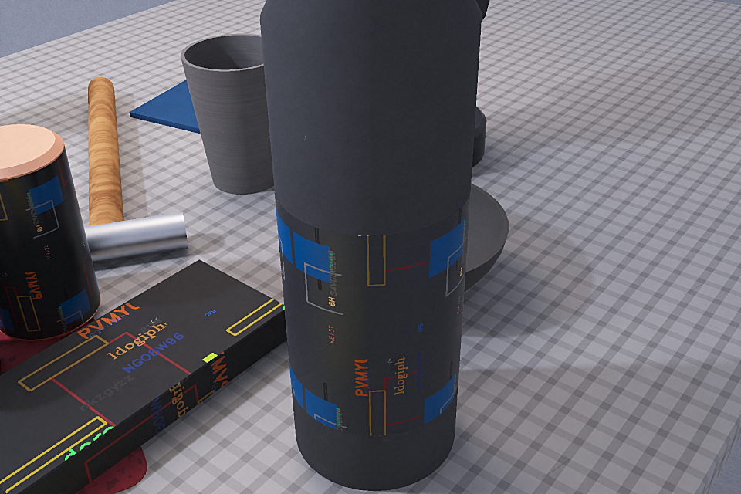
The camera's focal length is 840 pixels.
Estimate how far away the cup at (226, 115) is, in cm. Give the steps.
True size ≈ 12.6 cm
Endpoints: (220, 35), (233, 193)
Size in the image = sqrt((233 - 220)^2 + (193 - 35)^2) = 159 px
Depth = focal length * true size / size in the image = 840 * 12.6 / 159 = 66.6 cm
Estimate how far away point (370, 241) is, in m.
0.34
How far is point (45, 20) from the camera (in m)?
3.80
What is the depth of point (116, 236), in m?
0.58
